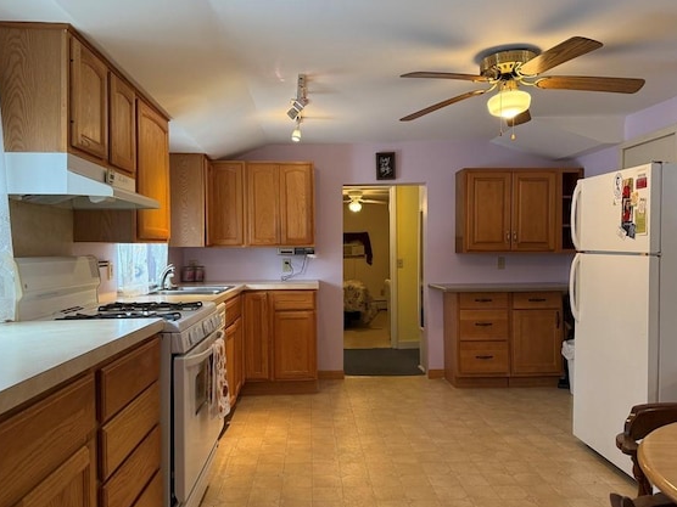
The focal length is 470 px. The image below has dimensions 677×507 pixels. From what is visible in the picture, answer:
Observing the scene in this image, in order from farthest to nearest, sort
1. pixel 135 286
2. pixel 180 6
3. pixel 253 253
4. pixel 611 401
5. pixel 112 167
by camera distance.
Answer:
pixel 253 253, pixel 135 286, pixel 611 401, pixel 112 167, pixel 180 6

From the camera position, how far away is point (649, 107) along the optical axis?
3490 millimetres

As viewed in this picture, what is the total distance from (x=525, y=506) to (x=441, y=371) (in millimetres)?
2315

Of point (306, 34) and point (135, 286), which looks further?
point (135, 286)

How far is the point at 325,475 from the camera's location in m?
2.53

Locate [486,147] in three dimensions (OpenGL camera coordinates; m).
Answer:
(1.46, 1.05, -4.64)

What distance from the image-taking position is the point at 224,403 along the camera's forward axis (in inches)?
103

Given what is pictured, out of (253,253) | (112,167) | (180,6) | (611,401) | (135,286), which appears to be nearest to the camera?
(180,6)

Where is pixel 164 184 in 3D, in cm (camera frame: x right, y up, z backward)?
(-112, 45, -300)

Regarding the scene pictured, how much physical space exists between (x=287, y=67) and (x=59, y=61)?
1.22 metres

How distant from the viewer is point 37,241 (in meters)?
2.13

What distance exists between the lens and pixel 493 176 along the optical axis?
14.2 ft

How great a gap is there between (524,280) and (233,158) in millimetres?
3085

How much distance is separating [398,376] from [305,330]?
1.21 meters

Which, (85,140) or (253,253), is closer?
(85,140)

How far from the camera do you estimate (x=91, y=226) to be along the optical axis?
2.50 m

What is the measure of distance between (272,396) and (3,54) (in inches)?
120

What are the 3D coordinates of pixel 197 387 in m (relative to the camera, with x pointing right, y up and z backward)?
(-0.66, -0.63, -2.18)

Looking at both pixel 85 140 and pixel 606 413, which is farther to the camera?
pixel 606 413

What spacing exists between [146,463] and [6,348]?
27.3 inches

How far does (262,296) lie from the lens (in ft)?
13.1

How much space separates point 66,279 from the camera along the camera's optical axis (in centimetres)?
223

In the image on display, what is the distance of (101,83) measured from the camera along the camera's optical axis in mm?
2056
